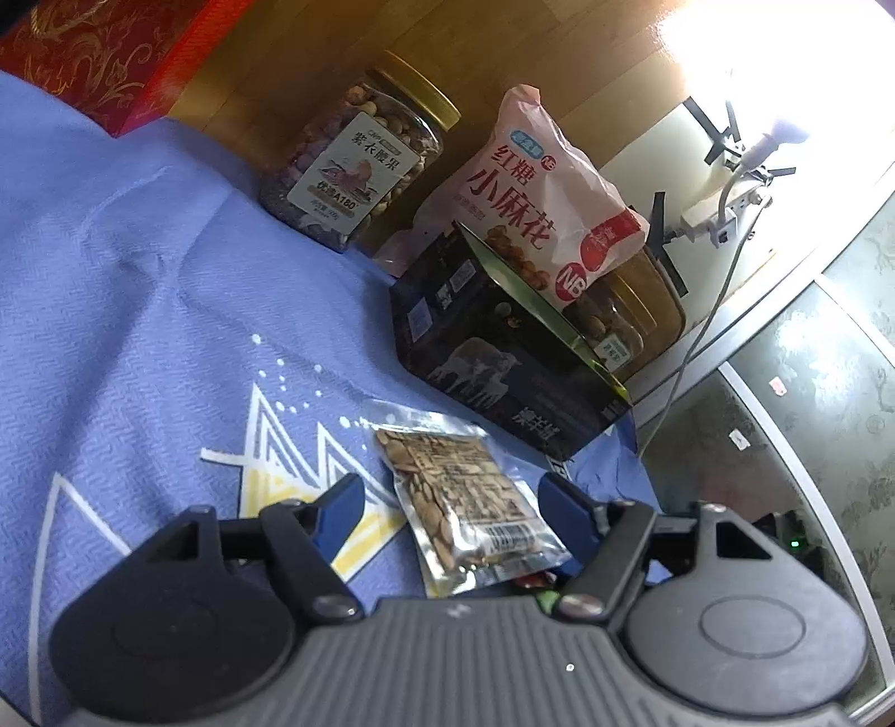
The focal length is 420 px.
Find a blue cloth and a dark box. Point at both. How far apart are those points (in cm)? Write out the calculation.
Blue cloth: pixel (140, 312), depth ~ 12.0 cm
Dark box: pixel (503, 347), depth ~ 28.6 cm
Gap in the image plane ~ 15.0 cm
Depth gap = 28.6 - 12.0 = 16.6 cm
Total distance = sqrt(gap in the image plane**2 + depth gap**2) = sqrt(15.0**2 + 16.6**2) = 22.4 cm
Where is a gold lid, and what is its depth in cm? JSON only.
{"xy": [417, 89], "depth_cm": 25.2}
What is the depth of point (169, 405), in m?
0.12
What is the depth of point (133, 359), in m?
0.11
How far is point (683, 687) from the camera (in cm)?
3.9
